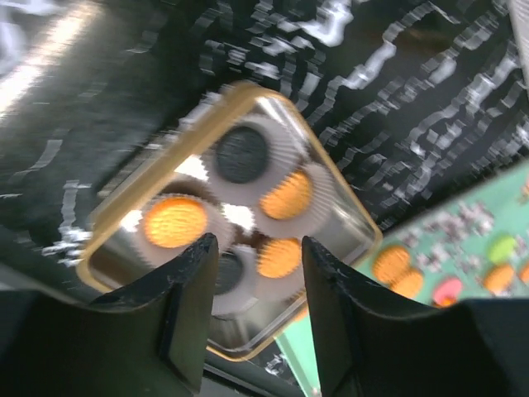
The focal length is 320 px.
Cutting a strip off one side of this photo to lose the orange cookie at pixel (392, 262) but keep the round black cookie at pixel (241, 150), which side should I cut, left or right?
right
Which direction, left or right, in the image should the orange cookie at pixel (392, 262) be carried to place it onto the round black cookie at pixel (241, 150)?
left
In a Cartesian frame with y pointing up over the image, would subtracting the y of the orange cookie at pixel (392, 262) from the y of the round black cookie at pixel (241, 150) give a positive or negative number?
positive
